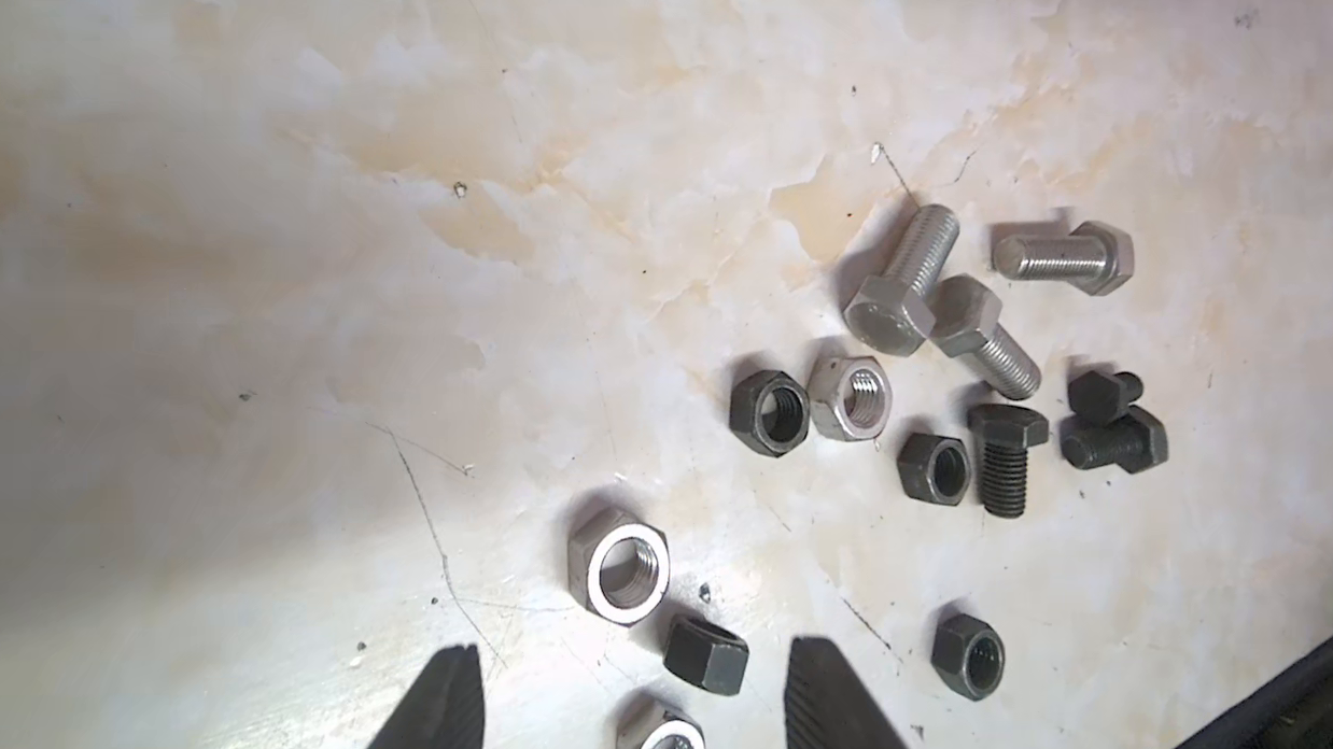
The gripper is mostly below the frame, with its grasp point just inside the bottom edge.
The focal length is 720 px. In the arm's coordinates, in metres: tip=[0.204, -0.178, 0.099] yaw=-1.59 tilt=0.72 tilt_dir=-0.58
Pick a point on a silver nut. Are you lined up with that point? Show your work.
Silver nut: at (620, 565)
Spot straight below the gripper: (458, 546)
Gap right in the picture ≈ 0.040 m
Gap up in the picture ≈ -0.007 m
Picture right, in the arm's axes = (cos(yaw), sin(yaw)) = (cos(-1.59), sin(-1.59)) = (-0.019, -1.000)
Picture up, in the arm's axes = (-sin(yaw), cos(yaw)) = (1.000, -0.019)
Move = gap right × picture right + gap up × picture up = 0.040 × (-0.019, -1.000) + (-0.007) × (1.000, -0.019) = (-0.008, -0.040) m
New position = tip + move = (0.204, -0.178) + (-0.008, -0.040) = (0.196, -0.218) m
Length of the move = √((-0.008)² + (-0.040)²) = 0.041 m
Lined up (within 0.02 m)? 0.041 ≥ 0.02, so no
